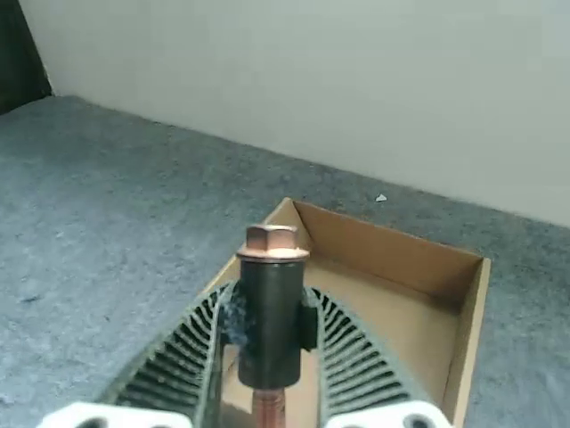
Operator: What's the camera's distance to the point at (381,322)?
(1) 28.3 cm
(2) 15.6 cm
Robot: 1
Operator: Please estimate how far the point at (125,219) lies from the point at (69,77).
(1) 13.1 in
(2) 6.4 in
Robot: 1
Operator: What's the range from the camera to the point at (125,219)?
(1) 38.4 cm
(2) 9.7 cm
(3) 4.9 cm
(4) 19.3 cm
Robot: 1
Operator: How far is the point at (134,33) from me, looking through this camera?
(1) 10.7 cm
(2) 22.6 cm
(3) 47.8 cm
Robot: 3
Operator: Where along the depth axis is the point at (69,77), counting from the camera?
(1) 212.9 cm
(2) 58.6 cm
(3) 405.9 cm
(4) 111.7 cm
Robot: 2
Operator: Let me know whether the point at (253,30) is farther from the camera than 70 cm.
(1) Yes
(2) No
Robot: 2
